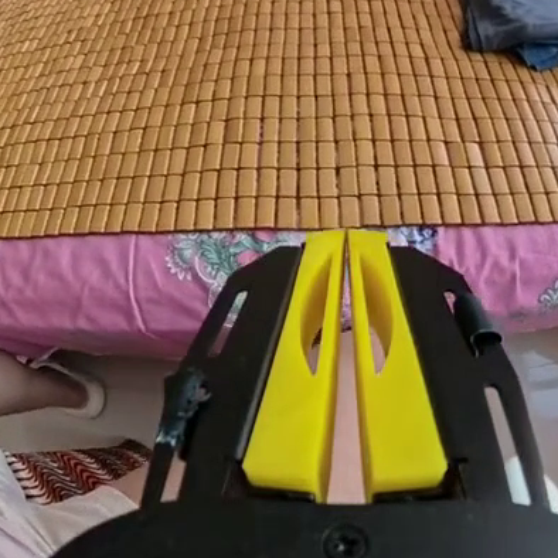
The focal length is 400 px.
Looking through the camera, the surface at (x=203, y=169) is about 46.9 cm away.
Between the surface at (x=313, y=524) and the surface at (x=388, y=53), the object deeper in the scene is the surface at (x=388, y=53).
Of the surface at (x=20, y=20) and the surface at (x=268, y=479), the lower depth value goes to the surface at (x=268, y=479).
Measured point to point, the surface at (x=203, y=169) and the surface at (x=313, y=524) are 46.0 cm apart.
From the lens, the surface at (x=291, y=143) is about 46.4 cm away.
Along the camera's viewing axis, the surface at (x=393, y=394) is 7.1 cm out.
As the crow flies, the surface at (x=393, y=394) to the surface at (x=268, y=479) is 2.7 cm.
